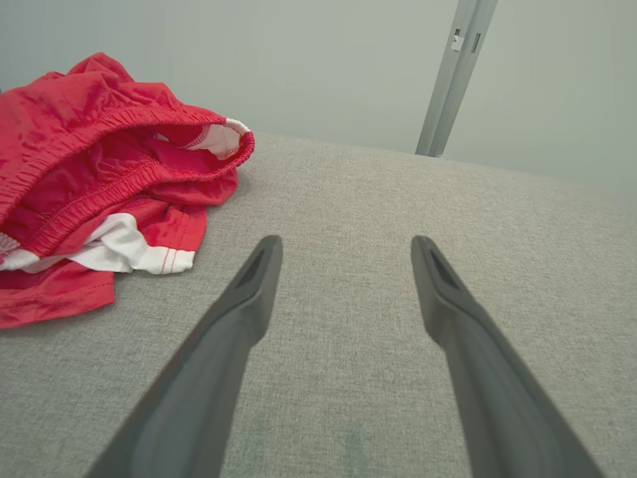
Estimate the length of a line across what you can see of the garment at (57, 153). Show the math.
Real span: about 12.8 cm
Edges: (27, 84), (114, 282)
Span in the image = sqrt((114 - 27)^2 + (282 - 84)^2) = 216 px
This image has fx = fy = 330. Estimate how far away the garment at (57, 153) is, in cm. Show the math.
Distance = focal length * real span / span in the image = 330 * 12.8 / 216 = 19.6 cm
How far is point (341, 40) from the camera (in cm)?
60.5
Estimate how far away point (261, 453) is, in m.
0.15
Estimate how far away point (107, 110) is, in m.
0.20
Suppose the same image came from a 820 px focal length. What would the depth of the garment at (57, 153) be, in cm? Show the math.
Distance = focal length * real span / span in the image = 820 * 12.8 / 216 = 48.6 cm
